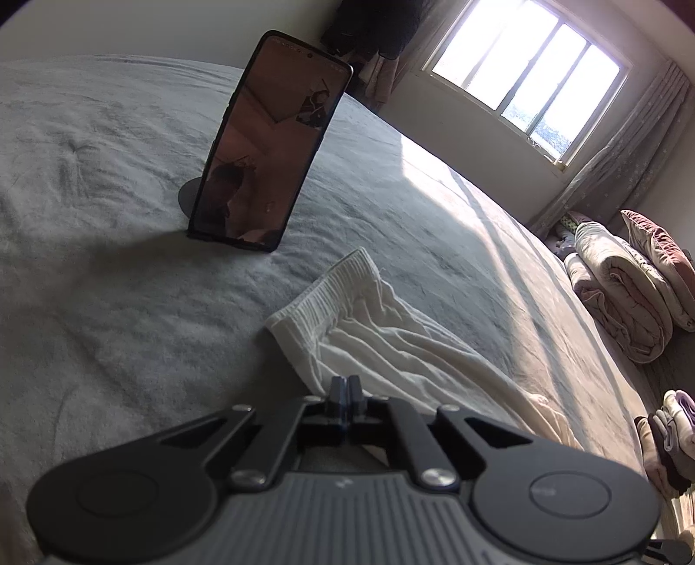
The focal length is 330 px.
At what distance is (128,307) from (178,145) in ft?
0.802

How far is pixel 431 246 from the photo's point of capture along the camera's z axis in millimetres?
442

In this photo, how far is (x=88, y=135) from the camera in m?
0.230

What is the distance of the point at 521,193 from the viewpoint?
7.111 feet

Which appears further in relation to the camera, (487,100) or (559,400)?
(487,100)

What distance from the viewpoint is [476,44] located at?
6.031 ft

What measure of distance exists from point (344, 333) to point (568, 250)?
188.8 centimetres

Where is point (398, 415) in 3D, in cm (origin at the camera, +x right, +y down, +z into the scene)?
(1.6, 3.2, 9.2)

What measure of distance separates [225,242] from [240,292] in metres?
0.056

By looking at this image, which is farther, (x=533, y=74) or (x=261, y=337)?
(x=533, y=74)

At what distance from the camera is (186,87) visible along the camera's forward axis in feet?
1.543

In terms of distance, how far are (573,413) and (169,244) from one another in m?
0.481

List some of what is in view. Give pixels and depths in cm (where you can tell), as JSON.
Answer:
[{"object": "window", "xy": [525, 78]}, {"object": "grey bed", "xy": [108, 304], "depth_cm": 14.1}, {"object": "phone", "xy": [269, 139], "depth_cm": 20.8}]

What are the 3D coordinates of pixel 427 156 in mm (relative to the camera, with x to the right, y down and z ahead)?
(361, -637, 1252)

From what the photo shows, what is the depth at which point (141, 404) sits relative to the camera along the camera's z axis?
119mm

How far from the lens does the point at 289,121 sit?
0.206m

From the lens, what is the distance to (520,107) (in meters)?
1.981

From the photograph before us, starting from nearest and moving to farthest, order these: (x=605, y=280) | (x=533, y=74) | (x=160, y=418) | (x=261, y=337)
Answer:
1. (x=160, y=418)
2. (x=261, y=337)
3. (x=605, y=280)
4. (x=533, y=74)
